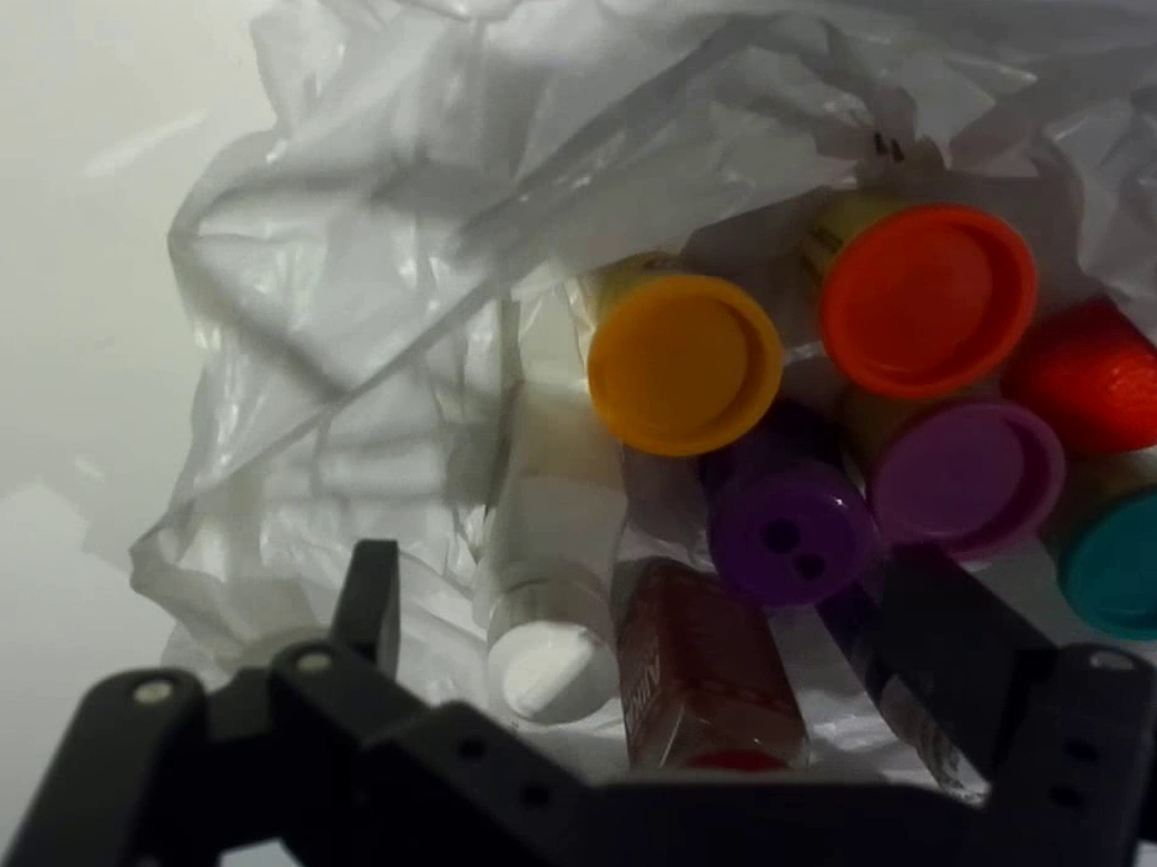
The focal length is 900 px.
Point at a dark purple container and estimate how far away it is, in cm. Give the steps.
Pixel: (790, 527)
Edge pixels: (708, 539), (848, 479)
Apparent size = √((848 − 708)² + (539 − 479)²) = 152 px
Physical size ≈ 4.2 cm
Distance = focal length × physical size ÷ apparent size = 900 × 4.2 ÷ 152 = 24.9 cm
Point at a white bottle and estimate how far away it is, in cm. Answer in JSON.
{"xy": [543, 574], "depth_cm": 22.7}
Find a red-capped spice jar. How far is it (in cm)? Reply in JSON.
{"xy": [712, 716], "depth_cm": 26.6}
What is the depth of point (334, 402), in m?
0.203
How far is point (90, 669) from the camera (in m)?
0.383
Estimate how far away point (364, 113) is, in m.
0.194
